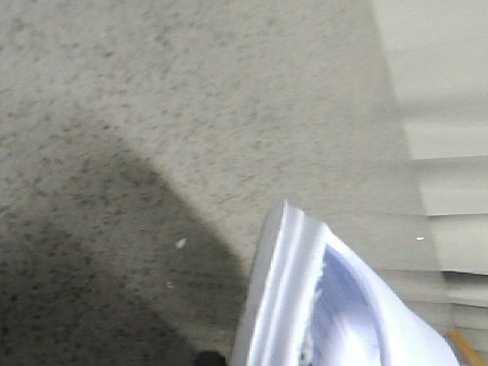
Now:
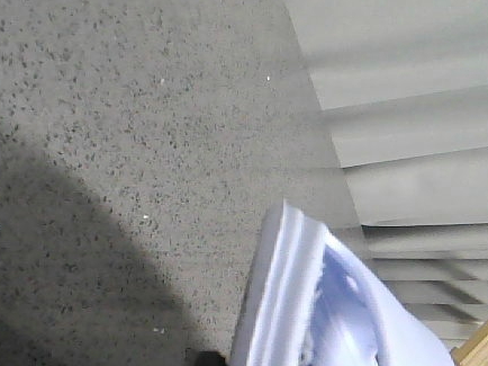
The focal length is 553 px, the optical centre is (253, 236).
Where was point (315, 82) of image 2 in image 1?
[407, 132]
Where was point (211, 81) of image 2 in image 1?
[300, 158]
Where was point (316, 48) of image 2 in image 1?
[411, 99]
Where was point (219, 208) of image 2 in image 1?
hidden
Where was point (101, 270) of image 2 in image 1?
out of view
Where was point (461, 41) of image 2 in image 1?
out of view
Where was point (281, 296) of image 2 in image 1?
moved
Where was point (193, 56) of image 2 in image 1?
[284, 136]
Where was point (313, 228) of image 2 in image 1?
moved
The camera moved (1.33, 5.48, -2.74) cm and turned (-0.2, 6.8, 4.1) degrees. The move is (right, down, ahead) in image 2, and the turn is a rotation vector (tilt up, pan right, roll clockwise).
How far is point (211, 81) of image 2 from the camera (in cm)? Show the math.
In image 1: (300, 158)
Lens distortion: small
Corrected for the turn = (300, 158) rotated by (0.2, -6.8, -4.1) degrees = (229, 155)
Disparity in y = 155 − 81 = 74 px
Pixels from centre = 155 − 236 = -81 px
Depth = (focal length × move down − pixels from centre × move ahead) / disparity = (553 × 5.48 − (-81) × (-2.74)) / 74 = (3030.44 − 221.94) / 74 = 2808.5 / 74 = 38.0 cm
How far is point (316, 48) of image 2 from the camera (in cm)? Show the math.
In image 1: (411, 99)
Lens distortion: small
Corrected for the turn = (411, 99) rotated by (0.2, -6.8, -4.1) degrees = (332, 92)
Disparity in y = 92 − 48 = 44 px
Pixels from centre = 92 − 236 = -144 px
Depth = (focal length × move down − pixels from centre × move ahead) / disparity = (553 × 5.48 − (-144) × (-2.74)) / 44 = (3030.44 − 394.56) / 44 = 2635.88 / 44 = 59.9 cm
